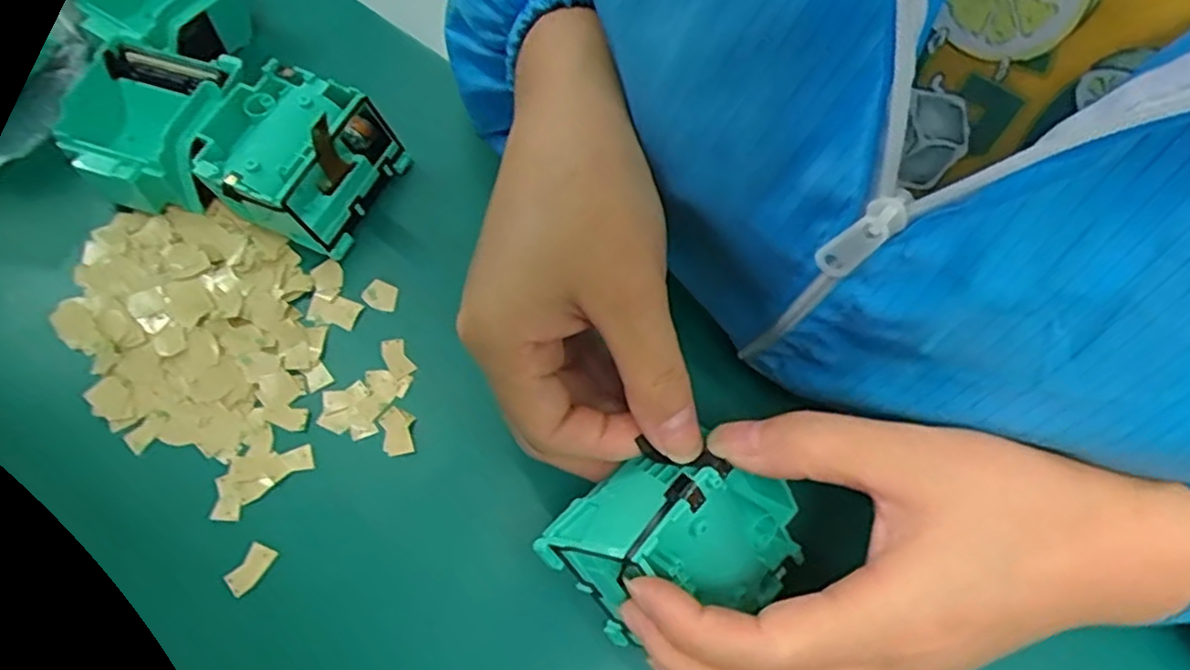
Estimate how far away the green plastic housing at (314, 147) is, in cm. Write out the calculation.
Edges: (223, 96), (370, 203)
Actual size ~ 8.9 cm
Apparent size = sqrt((370 - 223)**2 + (203 - 96)**2) = 182 px
Focal length ~ 710 px
Distance from the camera = focal length * actual size / apparent size = 710 * 8.9 / 182 = 34.7 cm
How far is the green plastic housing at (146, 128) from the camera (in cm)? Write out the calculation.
Edges: (158, 50), (119, 204)
Actual size ~ 7.8 cm
Apparent size = sqrt((158 - 119)**2 + (204 - 50)**2) = 159 px
Distance from the camera = focal length * actual size / apparent size = 710 * 7.8 / 159 = 34.8 cm
